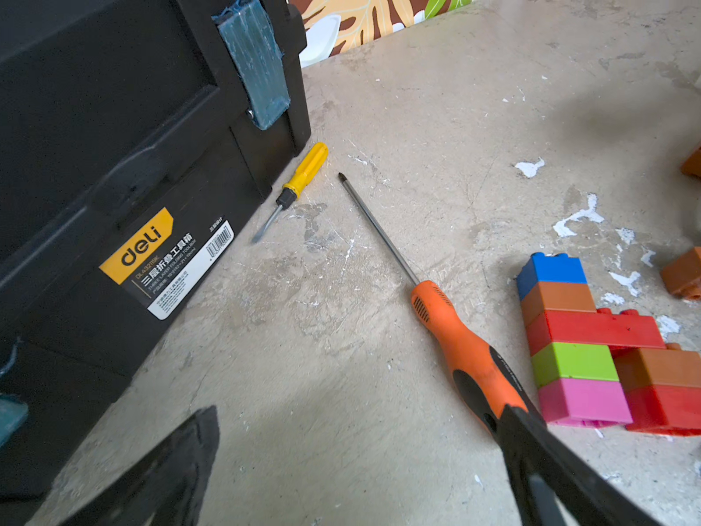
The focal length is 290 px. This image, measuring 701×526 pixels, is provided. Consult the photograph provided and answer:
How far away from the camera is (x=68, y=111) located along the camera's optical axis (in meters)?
0.139

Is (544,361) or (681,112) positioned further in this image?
(681,112)

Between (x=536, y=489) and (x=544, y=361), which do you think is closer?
(x=536, y=489)

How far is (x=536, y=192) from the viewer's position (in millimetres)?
269

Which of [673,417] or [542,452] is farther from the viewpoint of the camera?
[673,417]

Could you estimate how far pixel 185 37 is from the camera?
0.176 m

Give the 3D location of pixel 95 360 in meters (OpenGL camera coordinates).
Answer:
(-0.154, -0.055, -0.186)

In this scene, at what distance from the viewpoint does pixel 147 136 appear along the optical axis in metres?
0.174

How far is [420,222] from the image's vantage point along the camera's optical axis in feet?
0.872

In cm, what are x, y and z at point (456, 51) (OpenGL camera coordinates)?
(15.4, 28.6, -41.4)

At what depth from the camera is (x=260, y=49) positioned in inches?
8.50

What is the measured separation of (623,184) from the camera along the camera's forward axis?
26.3 cm

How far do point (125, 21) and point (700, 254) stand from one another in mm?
366

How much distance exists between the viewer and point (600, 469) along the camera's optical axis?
0.164 meters

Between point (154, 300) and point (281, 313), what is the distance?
8.7 centimetres

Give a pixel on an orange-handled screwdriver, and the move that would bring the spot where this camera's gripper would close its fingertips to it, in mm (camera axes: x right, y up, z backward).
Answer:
[459,345], offset (64, 1, -87)

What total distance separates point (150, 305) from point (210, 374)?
6.1cm

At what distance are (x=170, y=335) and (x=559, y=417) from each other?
0.269 meters
